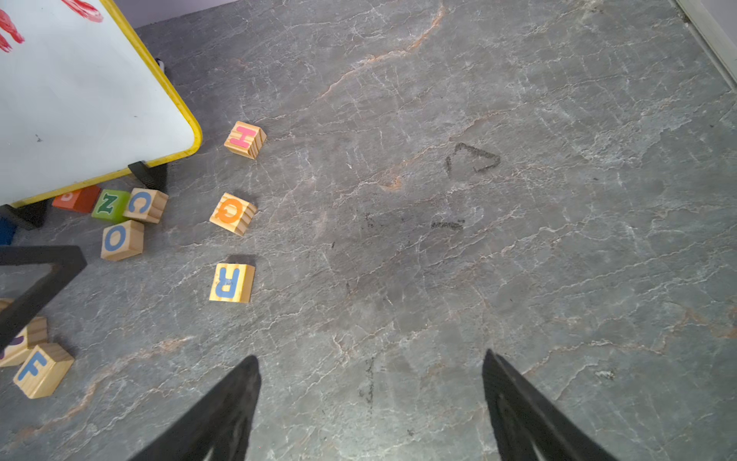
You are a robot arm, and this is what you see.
I want to know how far the spot at pixel column 552, row 185 is from the camera.
22.6 cm
What's the camera's distance to the spot at pixel column 623, row 415?
17.4 cm
At what distance from the camera does the spot at pixel column 420, row 174 appear?
24.5 cm
In this picture, how far from the camera is the spot at pixel column 413, row 83?
27.8 cm
What distance separates the spot at pixel column 326, row 297 from the camera?
22.2 cm
Length of the straight line joining the spot at pixel column 413, row 83 and the spot at pixel column 363, row 266?
19.0 cm
